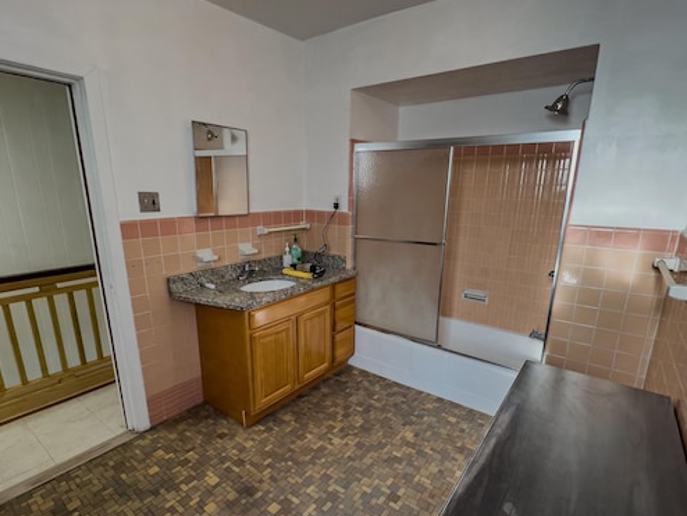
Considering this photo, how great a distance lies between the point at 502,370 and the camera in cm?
230

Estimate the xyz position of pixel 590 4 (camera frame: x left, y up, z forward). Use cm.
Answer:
(-118, 120, 180)

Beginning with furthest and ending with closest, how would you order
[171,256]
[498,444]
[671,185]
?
[171,256] > [671,185] > [498,444]

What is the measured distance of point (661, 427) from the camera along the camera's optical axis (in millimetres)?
1079

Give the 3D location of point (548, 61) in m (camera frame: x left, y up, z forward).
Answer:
(-1.14, 1.08, 2.08)

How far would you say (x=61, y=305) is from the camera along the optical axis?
8.48 feet

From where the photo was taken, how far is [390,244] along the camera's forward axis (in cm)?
271

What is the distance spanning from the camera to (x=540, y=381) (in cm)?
133

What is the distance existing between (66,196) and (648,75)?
350cm

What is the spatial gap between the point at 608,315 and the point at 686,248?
19.1 inches

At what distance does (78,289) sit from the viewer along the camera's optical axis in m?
2.64

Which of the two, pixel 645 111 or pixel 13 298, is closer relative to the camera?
pixel 645 111

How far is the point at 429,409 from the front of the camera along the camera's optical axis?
2.42 m

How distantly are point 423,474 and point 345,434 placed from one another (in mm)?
515

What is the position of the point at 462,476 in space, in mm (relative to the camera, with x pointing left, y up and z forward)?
(-307, -567, 895)

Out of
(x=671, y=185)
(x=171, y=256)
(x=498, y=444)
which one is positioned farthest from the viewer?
(x=171, y=256)

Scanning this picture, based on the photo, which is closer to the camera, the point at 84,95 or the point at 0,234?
the point at 84,95

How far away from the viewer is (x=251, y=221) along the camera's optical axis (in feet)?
8.64

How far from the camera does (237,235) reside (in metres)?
2.55

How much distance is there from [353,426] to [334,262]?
4.20ft

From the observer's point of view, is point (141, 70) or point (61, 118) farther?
point (61, 118)

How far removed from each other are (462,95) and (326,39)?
110 cm

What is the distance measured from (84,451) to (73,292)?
3.84ft
